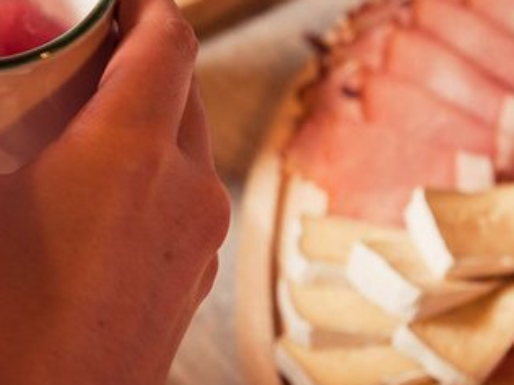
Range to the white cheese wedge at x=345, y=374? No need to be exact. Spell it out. sixty-one centimetres
